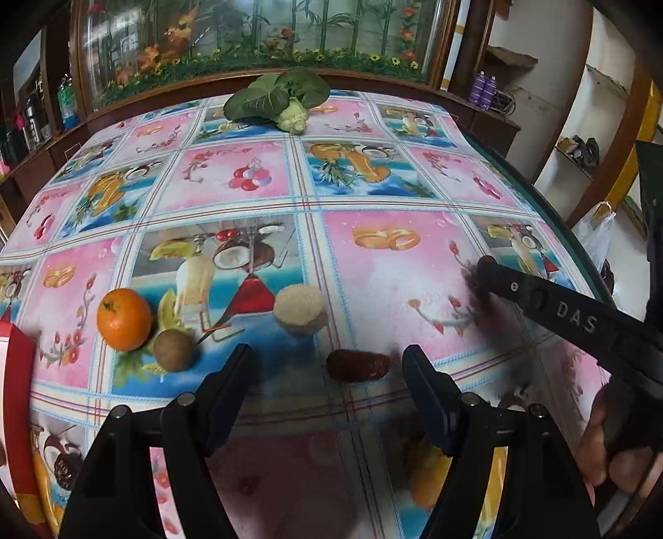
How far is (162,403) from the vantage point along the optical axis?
0.098m

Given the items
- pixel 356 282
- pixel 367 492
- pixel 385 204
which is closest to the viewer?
pixel 367 492

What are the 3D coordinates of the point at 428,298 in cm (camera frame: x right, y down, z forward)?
(6.4, 1.2, 15.6)

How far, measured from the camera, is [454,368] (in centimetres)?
12.8

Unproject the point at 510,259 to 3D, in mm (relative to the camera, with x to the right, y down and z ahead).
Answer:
(168, -19, 193)

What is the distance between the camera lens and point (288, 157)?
24.3cm

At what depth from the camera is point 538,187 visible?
2.837ft

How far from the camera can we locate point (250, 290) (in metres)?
0.145

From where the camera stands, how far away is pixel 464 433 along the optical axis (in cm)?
5.5

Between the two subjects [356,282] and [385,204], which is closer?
[356,282]

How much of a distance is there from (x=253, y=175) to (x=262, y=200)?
43 mm

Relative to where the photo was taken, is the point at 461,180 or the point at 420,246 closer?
the point at 420,246

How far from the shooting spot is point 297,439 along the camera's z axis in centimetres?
10.0

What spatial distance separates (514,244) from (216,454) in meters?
0.292

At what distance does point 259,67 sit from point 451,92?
42.39 inches

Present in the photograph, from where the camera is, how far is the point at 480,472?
0.040m

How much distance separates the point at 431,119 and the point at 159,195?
0.457 m
